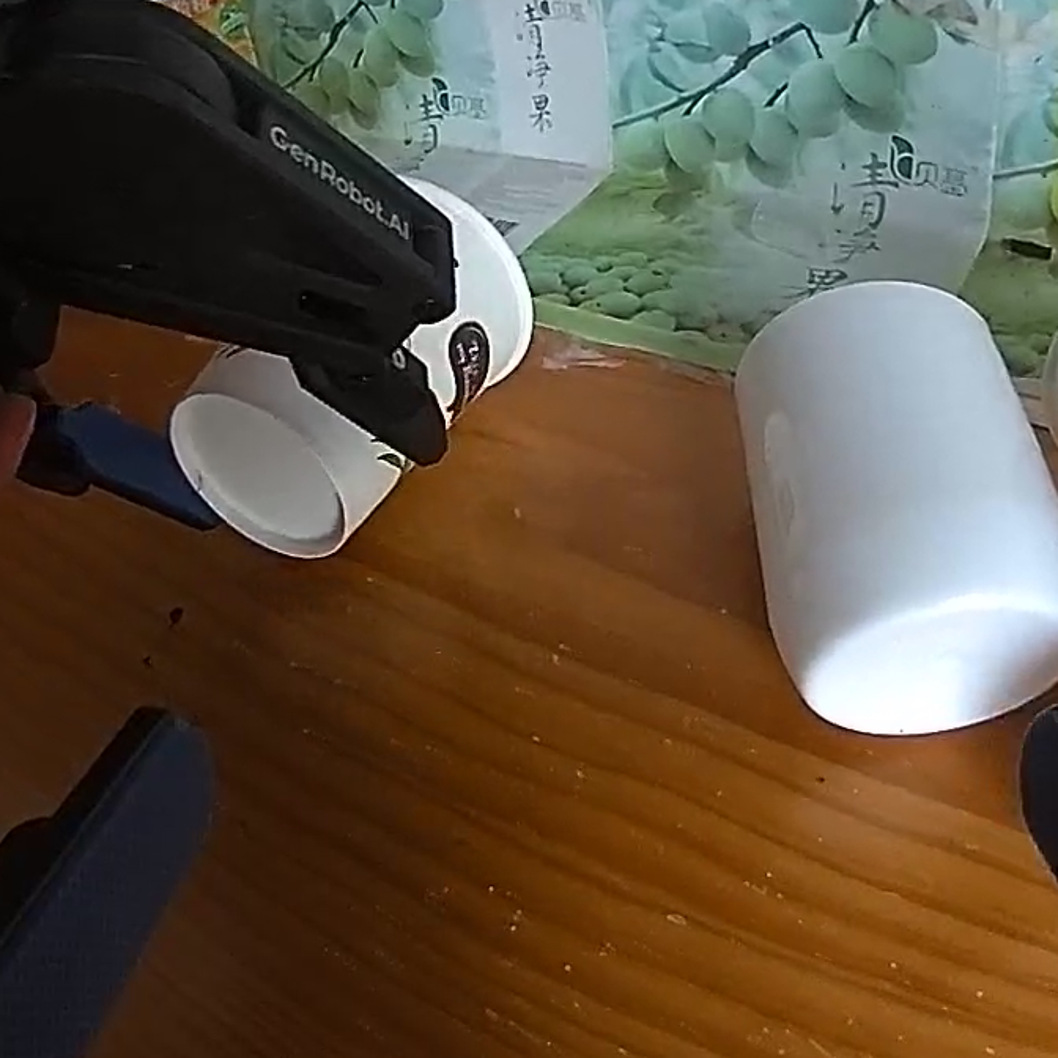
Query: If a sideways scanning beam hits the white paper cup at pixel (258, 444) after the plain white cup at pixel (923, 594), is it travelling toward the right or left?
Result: left
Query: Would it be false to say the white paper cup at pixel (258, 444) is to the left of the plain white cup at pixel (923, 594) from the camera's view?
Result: no
